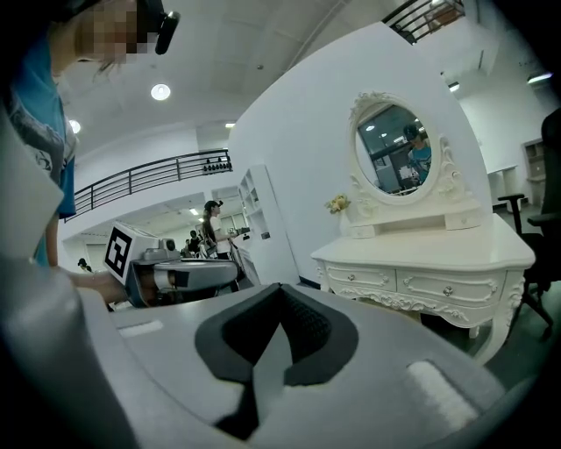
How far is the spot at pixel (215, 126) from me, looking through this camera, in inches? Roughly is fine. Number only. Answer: 147
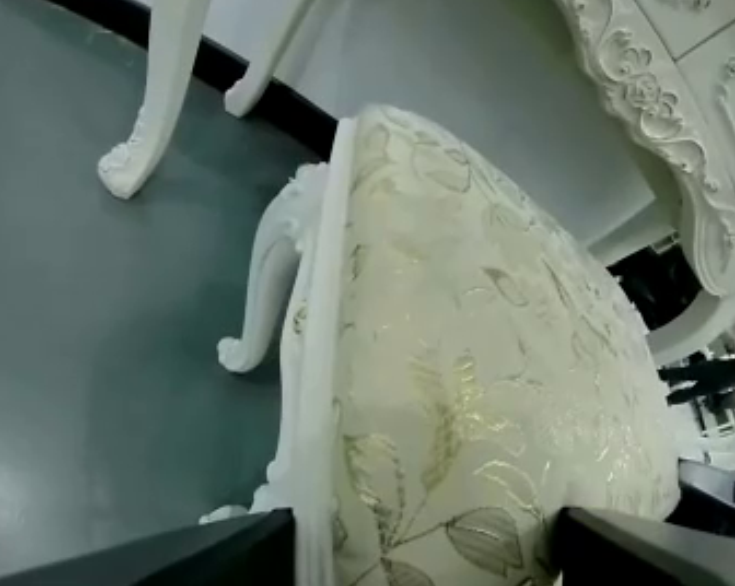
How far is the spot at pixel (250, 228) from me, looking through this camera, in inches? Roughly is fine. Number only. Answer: 25
